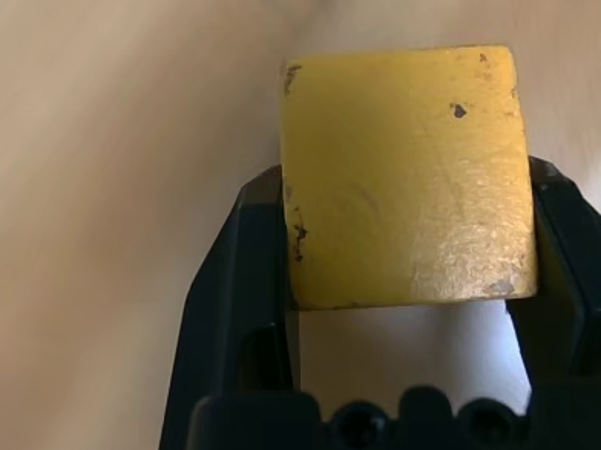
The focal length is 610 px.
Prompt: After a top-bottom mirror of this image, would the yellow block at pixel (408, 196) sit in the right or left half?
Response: right

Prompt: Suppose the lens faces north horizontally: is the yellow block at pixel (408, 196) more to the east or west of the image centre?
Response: east

